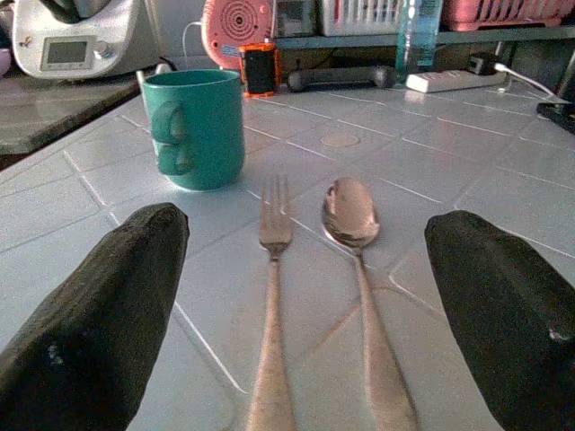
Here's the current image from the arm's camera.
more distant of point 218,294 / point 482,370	Point 218,294
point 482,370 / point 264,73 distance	611 mm
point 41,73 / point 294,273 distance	840 mm
